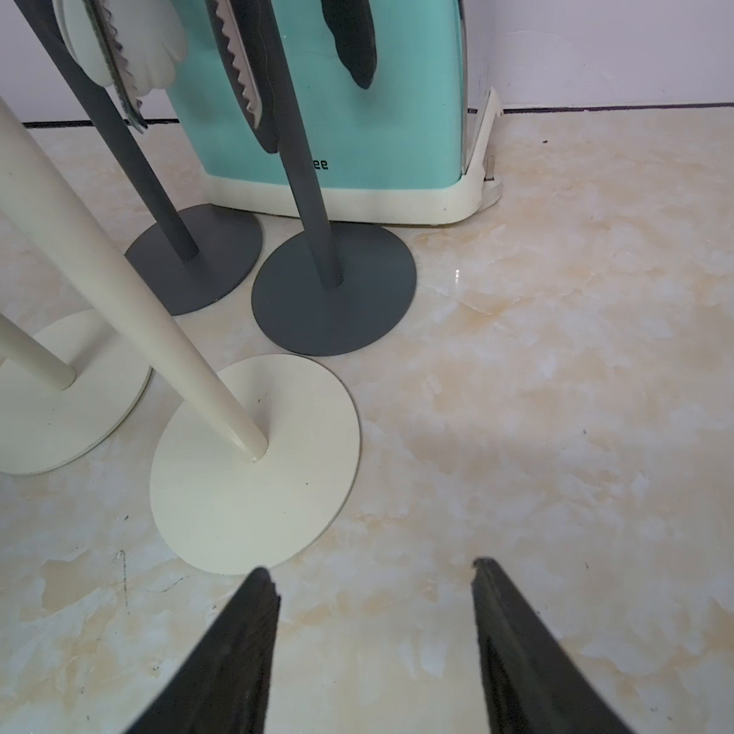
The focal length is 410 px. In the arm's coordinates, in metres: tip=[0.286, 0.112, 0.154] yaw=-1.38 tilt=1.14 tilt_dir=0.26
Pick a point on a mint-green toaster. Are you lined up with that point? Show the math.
Mint-green toaster: pixel (399, 136)
Going straight down, the gripper lands at: (416, 649)
Gap right in the image ≈ 0.010 m (as if seen from straight overhead; perspective puts the point's pixel left of the landing spot)
Gap up in the image ≈ 0.285 m
Image right, in the arm's axes = (cos(yaw), sin(yaw)) = (cos(-1.38), sin(-1.38)) = (0.190, -0.982)
Image up, in the arm's axes = (-sin(yaw), cos(yaw)) = (0.982, 0.190)
Move = gap right × image right + gap up × image up = 0.010 × (0.190, -0.982) + 0.285 × (0.982, 0.190) = (0.282, 0.044) m
New position = tip + move = (0.286, 0.112) + (0.282, 0.044) = (0.568, 0.156) m
Distance to move = √(0.282² + 0.044²) = 0.285 m
Lined up (within 0.02 m)? 0.285 ≥ 0.02, so no
